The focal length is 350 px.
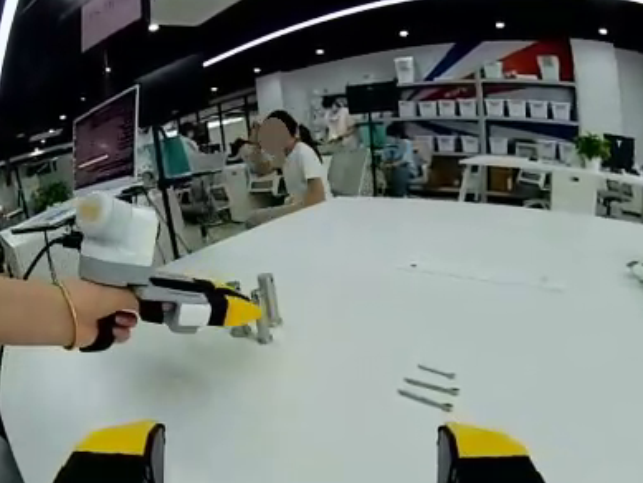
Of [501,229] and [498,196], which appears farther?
[498,196]

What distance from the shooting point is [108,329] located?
26.9 cm

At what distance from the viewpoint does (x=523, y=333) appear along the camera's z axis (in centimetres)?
34.5

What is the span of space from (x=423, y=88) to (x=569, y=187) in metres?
3.58

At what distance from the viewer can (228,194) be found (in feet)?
10.90

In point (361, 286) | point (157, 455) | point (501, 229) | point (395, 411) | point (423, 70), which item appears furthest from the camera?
point (423, 70)

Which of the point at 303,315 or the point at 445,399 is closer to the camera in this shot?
the point at 445,399

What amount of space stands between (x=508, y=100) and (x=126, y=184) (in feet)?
17.64

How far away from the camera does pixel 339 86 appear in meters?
5.88

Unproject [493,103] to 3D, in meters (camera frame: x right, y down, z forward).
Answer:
(2.643, -2.131, 4.560)

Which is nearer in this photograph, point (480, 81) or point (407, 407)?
point (407, 407)

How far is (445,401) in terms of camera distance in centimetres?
26.4

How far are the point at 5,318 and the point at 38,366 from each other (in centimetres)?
23.9

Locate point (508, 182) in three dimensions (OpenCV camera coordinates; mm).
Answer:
(2696, -891, 4472)

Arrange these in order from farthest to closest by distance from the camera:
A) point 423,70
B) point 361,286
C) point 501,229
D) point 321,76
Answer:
point 321,76 > point 423,70 > point 501,229 > point 361,286

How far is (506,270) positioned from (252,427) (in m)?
0.46

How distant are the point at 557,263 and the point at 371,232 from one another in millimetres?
418

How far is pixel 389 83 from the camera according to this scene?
12.799 feet

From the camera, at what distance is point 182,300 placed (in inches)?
11.32

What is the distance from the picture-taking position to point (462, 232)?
73.8 cm

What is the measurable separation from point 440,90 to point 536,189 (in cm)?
223.9

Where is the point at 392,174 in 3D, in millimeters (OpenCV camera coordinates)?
(902, -848, 4292)

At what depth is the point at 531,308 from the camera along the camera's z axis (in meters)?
0.39
